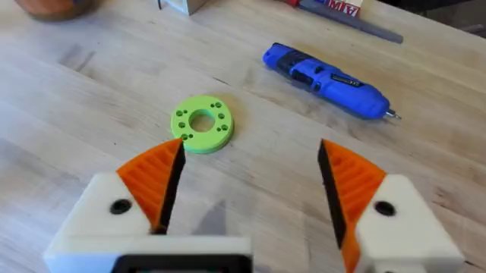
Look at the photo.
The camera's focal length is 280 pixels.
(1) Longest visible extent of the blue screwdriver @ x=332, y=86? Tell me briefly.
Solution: Estimated 23.4cm.
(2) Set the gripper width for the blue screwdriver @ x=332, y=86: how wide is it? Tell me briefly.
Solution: The blue screwdriver @ x=332, y=86: about 4.7cm.
